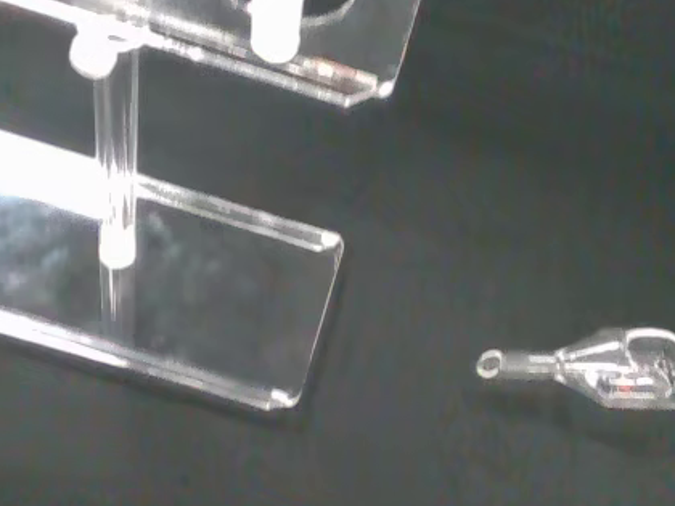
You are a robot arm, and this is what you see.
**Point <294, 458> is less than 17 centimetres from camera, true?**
nope

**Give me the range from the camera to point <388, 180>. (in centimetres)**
51.9 centimetres from the camera.

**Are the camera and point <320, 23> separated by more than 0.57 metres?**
nope

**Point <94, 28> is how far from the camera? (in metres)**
Approximately 0.299 metres.

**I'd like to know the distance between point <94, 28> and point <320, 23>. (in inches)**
About 2.7 inches apart.

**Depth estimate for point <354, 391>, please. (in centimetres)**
Somewhere near 44.3 centimetres.

